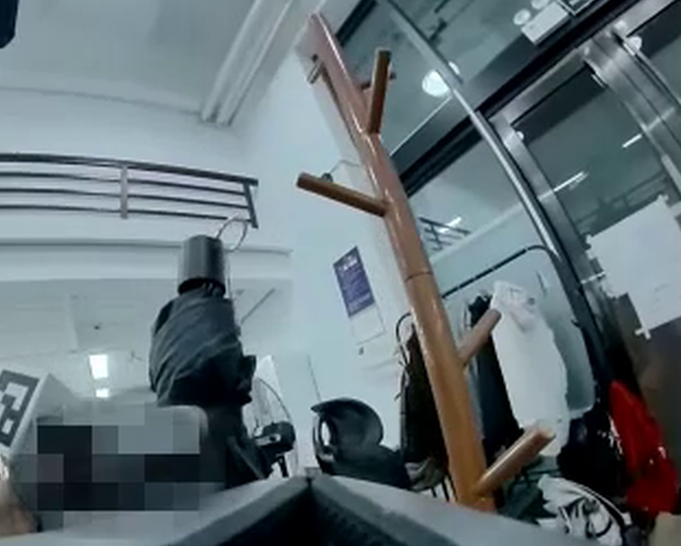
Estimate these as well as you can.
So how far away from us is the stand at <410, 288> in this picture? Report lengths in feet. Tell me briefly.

Roughly 1.0 ft.

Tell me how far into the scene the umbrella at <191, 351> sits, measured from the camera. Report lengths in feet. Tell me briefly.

0.6 ft from the camera.

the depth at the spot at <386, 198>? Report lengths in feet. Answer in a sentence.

It's 1.1 ft away.

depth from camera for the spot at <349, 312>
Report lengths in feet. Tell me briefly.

Somewhere near 7.7 ft.

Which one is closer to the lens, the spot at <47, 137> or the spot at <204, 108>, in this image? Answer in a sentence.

That would be the spot at <47, 137>.

